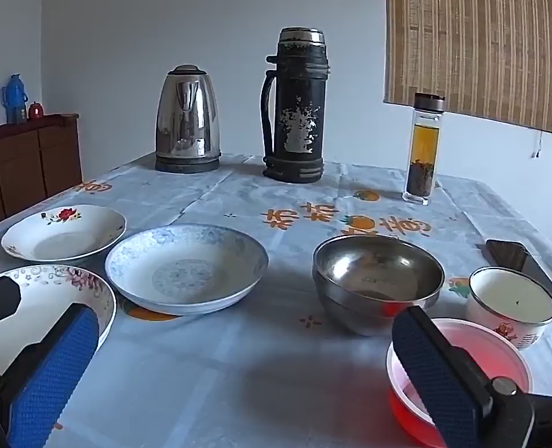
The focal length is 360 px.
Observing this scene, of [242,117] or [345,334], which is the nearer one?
[345,334]

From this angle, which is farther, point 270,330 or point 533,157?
point 533,157

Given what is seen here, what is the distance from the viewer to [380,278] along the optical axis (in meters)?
0.356

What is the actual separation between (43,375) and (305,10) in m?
2.107

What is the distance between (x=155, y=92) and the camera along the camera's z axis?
2.141 meters

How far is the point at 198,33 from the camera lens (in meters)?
1.929

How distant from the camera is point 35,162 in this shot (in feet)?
6.568

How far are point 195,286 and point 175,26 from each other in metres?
2.116

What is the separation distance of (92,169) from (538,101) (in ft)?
10.395

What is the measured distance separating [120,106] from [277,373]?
2.430 meters

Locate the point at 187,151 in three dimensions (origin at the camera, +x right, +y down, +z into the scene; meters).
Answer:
(-0.203, -0.167, 0.797)

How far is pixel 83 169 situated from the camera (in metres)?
2.502

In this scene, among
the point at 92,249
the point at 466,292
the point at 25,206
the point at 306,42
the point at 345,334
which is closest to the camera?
the point at 345,334

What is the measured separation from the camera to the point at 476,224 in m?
0.595

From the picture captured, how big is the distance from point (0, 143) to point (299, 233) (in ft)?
6.957

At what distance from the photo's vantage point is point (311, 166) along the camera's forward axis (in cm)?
76.4

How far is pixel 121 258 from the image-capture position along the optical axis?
379 millimetres

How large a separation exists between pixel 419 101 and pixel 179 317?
58.1 cm

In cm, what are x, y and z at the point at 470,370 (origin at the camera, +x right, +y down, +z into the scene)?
(5.1, 3.9, 7.8)

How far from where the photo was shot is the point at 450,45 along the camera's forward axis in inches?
66.20

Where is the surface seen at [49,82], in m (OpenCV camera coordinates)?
(-1.823, -1.141, 2.292)

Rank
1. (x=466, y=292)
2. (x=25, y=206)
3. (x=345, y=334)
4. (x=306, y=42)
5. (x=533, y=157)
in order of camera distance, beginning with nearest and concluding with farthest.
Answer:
(x=345, y=334) → (x=466, y=292) → (x=306, y=42) → (x=533, y=157) → (x=25, y=206)
